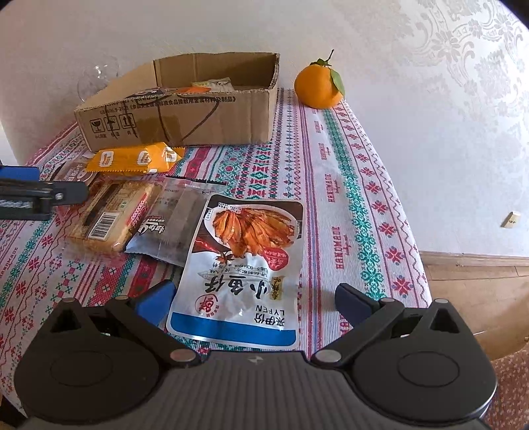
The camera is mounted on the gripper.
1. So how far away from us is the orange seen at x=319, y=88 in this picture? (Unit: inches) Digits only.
13.2
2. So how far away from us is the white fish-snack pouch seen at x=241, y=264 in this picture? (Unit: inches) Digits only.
6.0
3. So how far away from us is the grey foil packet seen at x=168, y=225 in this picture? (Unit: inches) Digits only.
6.5
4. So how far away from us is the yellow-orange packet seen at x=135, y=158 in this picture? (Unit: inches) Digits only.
6.9
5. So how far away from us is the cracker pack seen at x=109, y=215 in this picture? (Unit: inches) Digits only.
6.6
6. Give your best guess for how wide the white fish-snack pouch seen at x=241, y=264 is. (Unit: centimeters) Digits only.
7.2
